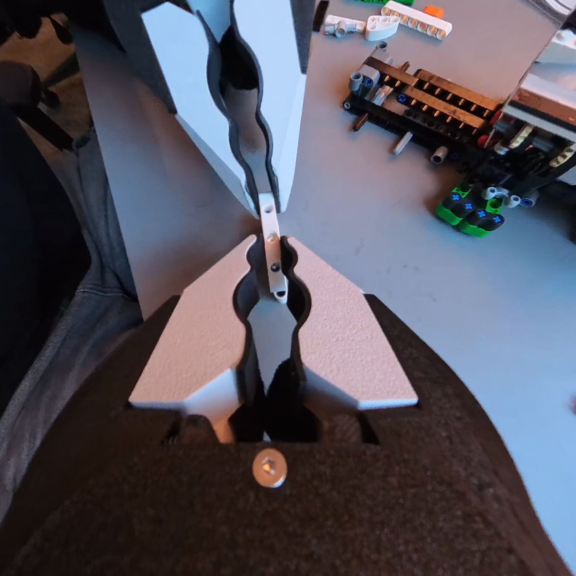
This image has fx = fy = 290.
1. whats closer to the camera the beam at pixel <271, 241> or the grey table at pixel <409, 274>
That would be the beam.
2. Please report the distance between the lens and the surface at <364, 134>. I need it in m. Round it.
It's about 0.20 m away.
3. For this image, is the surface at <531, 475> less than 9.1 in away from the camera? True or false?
true
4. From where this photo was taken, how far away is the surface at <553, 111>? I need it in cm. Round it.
Estimated at 12 cm.
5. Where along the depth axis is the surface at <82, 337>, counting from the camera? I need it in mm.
Its depth is about 307 mm.
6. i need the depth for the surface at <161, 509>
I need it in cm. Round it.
The depth is 5 cm.
